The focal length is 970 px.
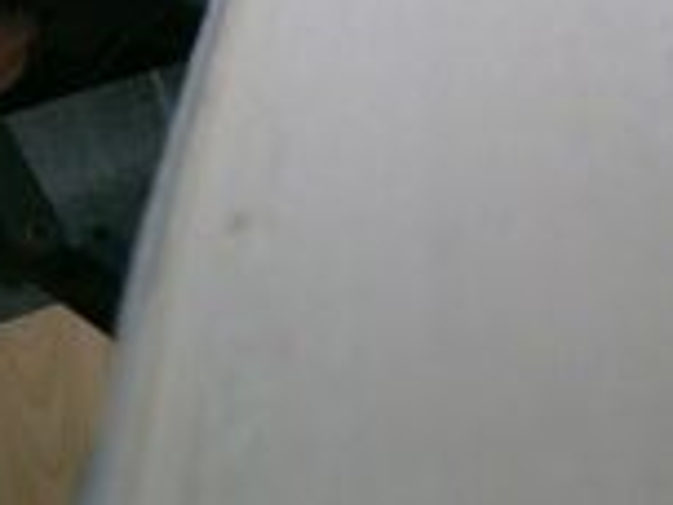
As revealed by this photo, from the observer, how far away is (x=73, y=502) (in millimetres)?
407

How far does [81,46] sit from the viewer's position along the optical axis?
9.71 inches

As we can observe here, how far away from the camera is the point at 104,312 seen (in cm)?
21.4

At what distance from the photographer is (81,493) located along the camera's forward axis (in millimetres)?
409

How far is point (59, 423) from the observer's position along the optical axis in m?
0.438

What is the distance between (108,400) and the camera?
1.452 feet

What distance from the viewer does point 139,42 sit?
0.824 feet

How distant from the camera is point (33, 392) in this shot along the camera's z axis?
45.4 cm

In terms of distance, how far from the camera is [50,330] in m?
0.481
